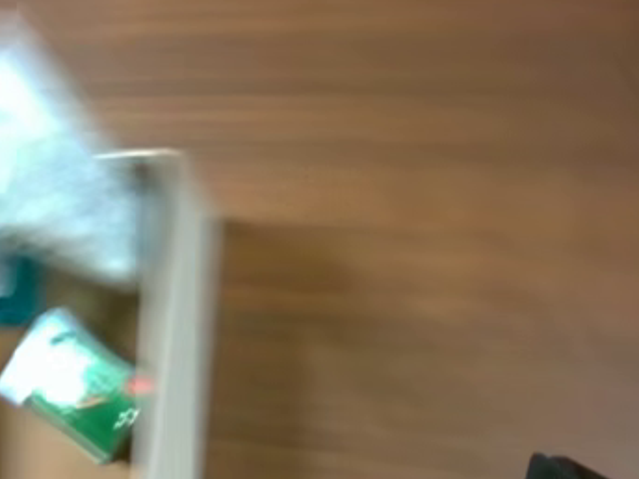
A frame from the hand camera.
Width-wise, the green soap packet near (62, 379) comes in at 5.3 centimeters.
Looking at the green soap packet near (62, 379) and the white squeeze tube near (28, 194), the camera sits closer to the white squeeze tube.
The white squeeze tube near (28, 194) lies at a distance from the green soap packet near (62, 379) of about 16.9 centimeters.
